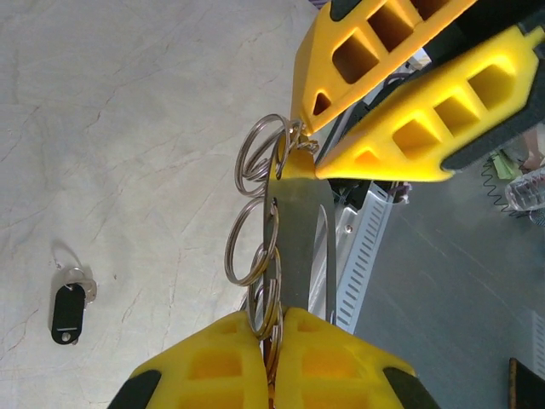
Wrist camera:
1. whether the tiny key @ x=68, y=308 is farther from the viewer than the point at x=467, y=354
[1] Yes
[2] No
2
